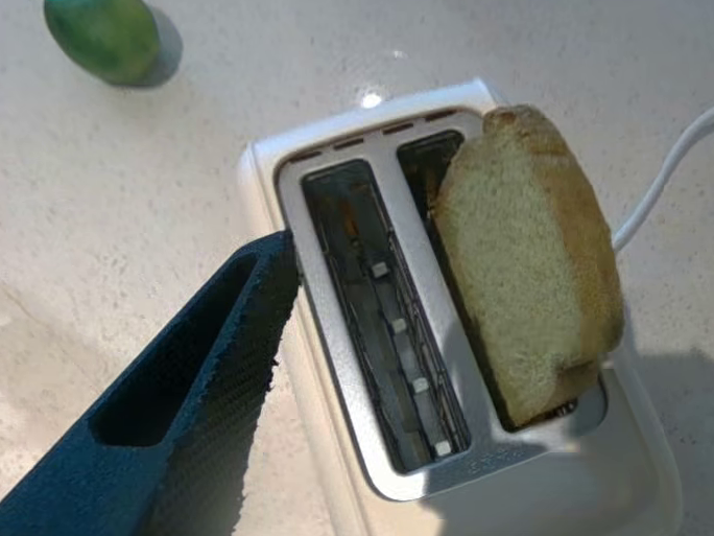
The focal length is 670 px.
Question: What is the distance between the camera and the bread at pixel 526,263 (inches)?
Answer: 8.4

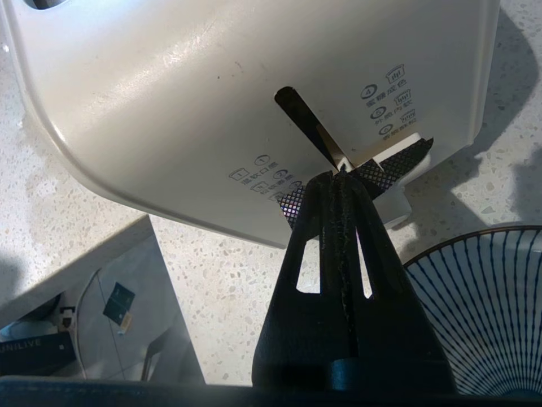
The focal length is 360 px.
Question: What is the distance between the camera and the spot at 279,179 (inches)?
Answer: 4.4

